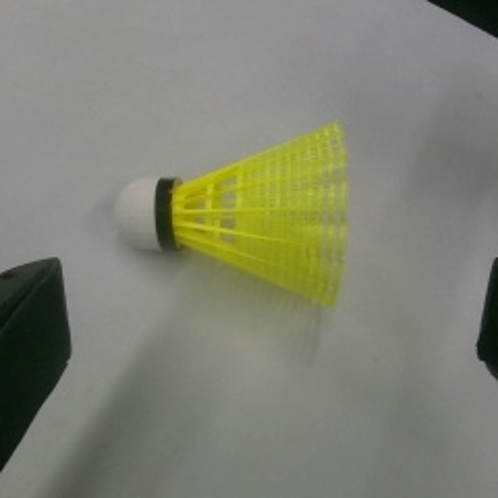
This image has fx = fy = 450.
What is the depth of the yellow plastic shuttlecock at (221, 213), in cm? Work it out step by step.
Actual size: about 7.8 cm
Edge pixels: (117, 213), (345, 213)
Size in pixels = 345 - 117 = 228 px
Distance from the camera = focal length * actual size / size in pixels = 450 * 7.8 / 228 = 15.4 cm
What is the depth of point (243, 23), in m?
0.268
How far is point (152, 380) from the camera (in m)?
0.147
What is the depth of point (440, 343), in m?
0.180
